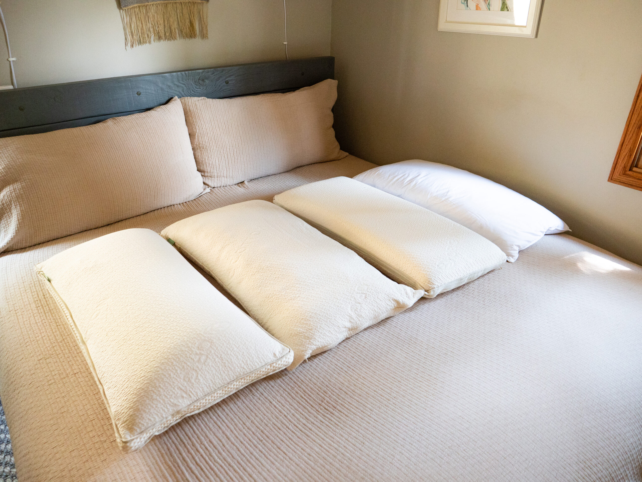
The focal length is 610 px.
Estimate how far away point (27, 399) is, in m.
1.219
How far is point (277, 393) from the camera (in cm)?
123.7
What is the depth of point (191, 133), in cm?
197.8
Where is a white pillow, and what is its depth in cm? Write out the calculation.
Pixel: (288, 276)
Edge pixels: (178, 222), (383, 318)
Size in pixels = √((383 - 178)² + (318 - 222)²) = 226 px
Physical size ≈ 52.0 cm
Distance from the camera = focal length · physical size / size in pixels = 610 · 52.0 / 226 = 140.4 cm
